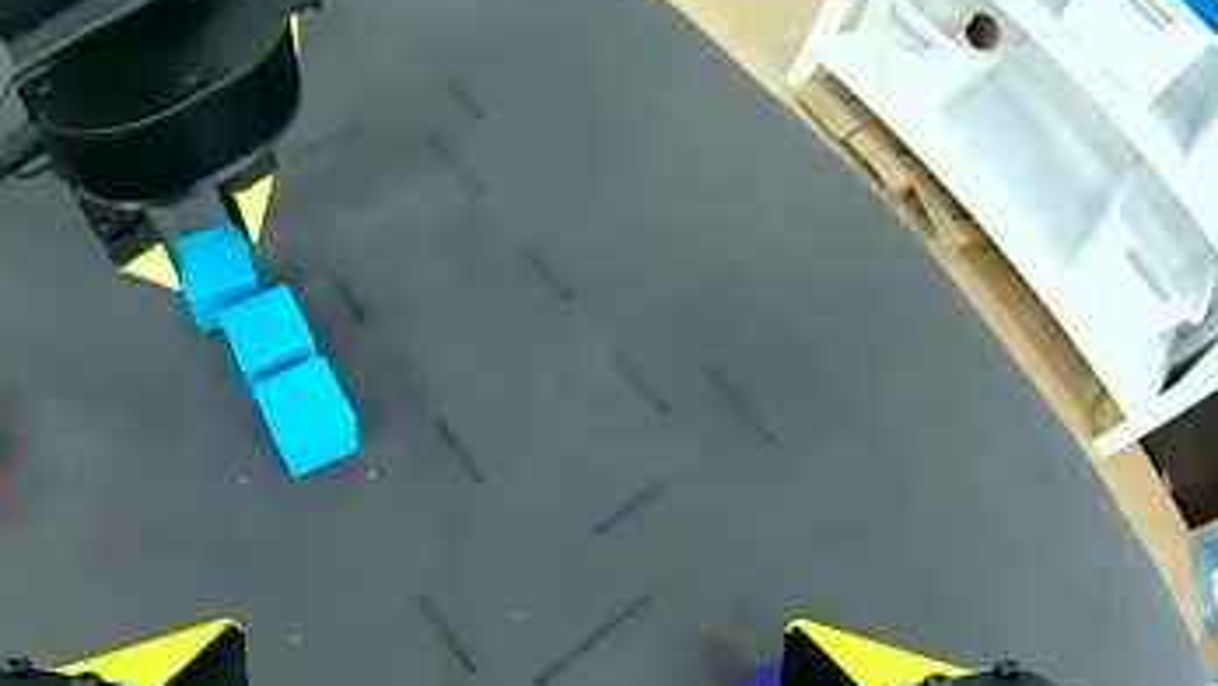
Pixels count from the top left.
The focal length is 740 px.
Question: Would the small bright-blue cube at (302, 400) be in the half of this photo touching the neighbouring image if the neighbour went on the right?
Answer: No.

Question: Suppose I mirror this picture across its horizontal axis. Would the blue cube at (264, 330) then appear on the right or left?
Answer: Left.

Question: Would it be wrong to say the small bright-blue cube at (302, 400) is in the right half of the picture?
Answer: Yes.

